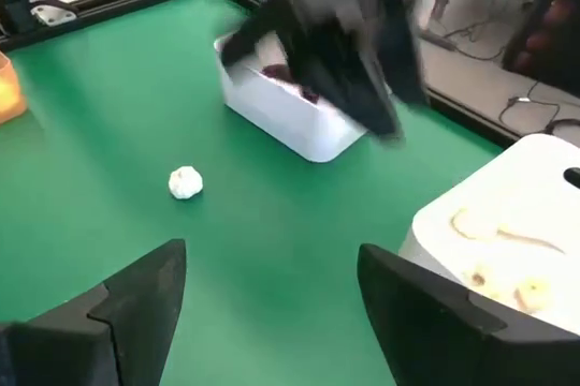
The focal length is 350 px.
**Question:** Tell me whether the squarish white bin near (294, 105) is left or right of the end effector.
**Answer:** right

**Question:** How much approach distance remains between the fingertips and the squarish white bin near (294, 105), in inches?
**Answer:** 10.9 in

